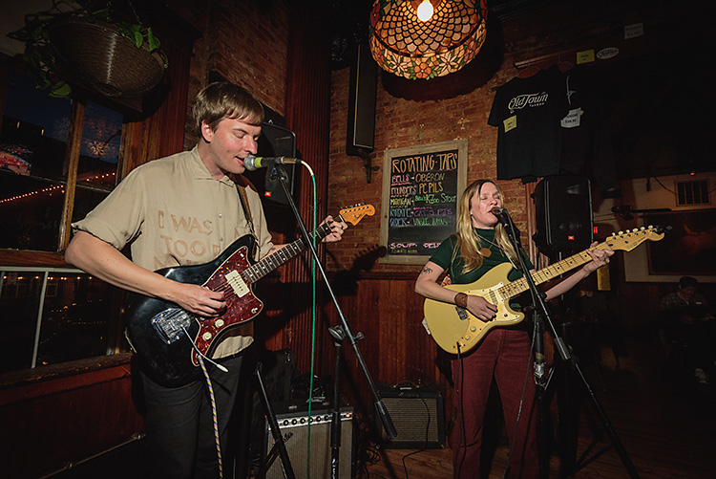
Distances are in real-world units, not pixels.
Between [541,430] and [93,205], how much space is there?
2.97 meters

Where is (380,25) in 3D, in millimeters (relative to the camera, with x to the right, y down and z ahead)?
(183, -1746, 2641)

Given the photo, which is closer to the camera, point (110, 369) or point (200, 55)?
point (110, 369)

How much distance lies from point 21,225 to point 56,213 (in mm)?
182

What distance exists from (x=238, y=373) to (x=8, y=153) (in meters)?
1.80

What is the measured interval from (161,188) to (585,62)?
3757 mm

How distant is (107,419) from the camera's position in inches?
80.6

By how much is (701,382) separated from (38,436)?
767 centimetres

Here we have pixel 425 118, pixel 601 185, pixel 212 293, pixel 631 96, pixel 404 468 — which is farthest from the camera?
pixel 631 96

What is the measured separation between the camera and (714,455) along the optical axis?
2.75 meters

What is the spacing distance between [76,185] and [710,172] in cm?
1221

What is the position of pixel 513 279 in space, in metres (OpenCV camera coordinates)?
(1.04, 0.27, 2.18)

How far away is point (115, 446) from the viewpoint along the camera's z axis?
204 cm

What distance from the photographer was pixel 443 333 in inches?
89.0

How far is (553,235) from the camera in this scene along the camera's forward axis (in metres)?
2.60

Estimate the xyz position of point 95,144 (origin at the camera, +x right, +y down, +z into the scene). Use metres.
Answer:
(-1.80, -0.65, 2.22)

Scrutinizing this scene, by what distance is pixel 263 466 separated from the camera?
1.85 m

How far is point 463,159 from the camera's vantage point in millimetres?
3488

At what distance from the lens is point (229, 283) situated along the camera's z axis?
5.22 ft

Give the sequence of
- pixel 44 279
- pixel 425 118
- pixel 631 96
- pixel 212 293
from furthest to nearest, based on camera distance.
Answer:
pixel 631 96
pixel 425 118
pixel 44 279
pixel 212 293

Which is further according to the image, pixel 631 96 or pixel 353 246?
pixel 631 96

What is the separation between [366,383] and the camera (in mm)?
3455

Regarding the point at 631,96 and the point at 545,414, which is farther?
the point at 631,96
